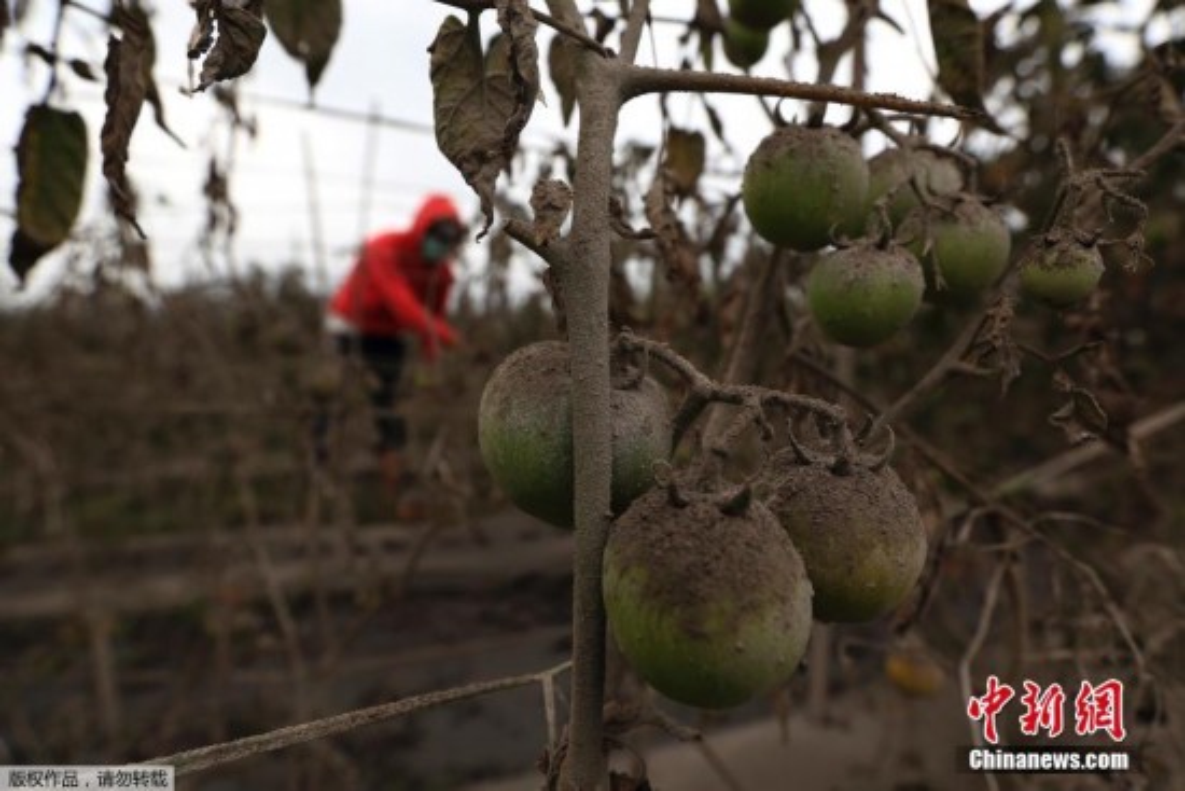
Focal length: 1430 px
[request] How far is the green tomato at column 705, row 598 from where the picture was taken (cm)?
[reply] 42.5 cm
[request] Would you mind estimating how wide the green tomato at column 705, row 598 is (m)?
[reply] 0.061 m
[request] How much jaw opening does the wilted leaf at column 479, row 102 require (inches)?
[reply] 1.2 in
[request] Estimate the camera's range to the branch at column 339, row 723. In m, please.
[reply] 0.446 m
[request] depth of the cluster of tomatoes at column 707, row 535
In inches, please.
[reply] 16.9 in
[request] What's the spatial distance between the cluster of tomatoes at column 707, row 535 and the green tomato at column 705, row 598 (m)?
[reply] 0.019 m
